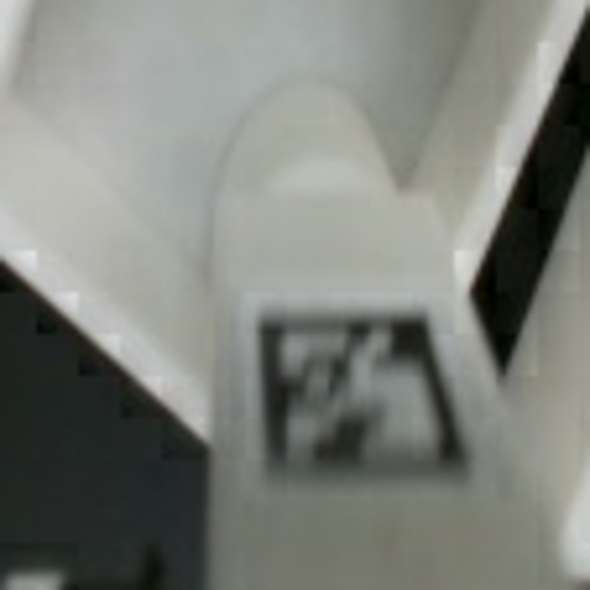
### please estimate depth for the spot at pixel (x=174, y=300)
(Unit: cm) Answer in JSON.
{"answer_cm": 13.5}

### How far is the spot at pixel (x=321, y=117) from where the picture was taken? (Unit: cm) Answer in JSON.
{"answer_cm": 13.7}

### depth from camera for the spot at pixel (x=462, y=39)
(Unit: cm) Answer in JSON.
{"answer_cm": 14.1}

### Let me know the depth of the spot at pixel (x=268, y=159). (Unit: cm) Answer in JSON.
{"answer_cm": 13.6}

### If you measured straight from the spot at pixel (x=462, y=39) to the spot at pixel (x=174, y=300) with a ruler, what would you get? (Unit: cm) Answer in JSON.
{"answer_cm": 5.5}

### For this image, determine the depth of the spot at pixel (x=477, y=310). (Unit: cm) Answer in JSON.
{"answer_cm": 15.3}

